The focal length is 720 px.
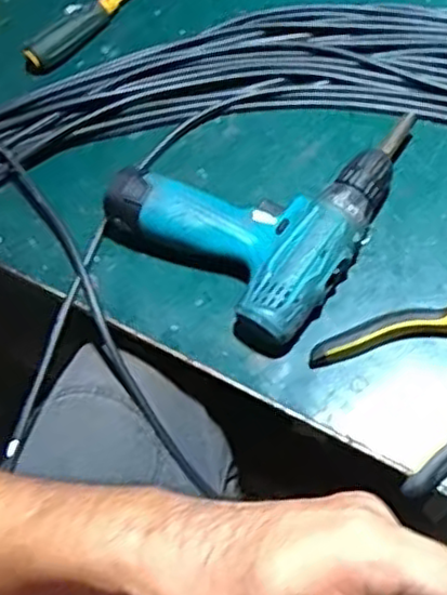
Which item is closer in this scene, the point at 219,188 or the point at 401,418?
the point at 401,418

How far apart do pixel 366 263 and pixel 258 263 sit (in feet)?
0.32

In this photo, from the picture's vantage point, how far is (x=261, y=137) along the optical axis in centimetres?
65.9

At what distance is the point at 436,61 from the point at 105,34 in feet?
1.10

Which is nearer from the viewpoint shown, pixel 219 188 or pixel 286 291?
pixel 286 291

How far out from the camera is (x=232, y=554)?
0.29m

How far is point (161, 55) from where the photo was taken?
0.69 meters

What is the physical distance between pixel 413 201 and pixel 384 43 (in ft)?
0.57

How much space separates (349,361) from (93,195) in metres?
0.27

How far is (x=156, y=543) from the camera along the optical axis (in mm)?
302

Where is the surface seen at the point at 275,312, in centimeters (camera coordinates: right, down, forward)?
(4.0, 1.1, 53.9)

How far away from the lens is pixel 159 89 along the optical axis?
2.246 ft

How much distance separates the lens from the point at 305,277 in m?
0.54

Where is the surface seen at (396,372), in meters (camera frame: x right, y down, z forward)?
(0.135, 0.058, 0.550)

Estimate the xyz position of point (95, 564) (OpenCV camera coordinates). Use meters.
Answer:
(-0.050, 0.106, 0.306)

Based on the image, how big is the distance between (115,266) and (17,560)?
33.7 centimetres

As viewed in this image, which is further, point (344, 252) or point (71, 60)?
point (71, 60)

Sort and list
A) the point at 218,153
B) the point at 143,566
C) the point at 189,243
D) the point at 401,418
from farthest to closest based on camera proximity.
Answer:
the point at 218,153 > the point at 189,243 > the point at 401,418 > the point at 143,566

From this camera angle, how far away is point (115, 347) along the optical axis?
2.071ft

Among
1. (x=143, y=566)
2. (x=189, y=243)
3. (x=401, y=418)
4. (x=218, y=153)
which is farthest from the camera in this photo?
(x=218, y=153)

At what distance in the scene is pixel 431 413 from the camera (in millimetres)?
530

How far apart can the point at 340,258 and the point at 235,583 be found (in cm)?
31.6

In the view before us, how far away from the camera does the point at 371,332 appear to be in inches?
21.60
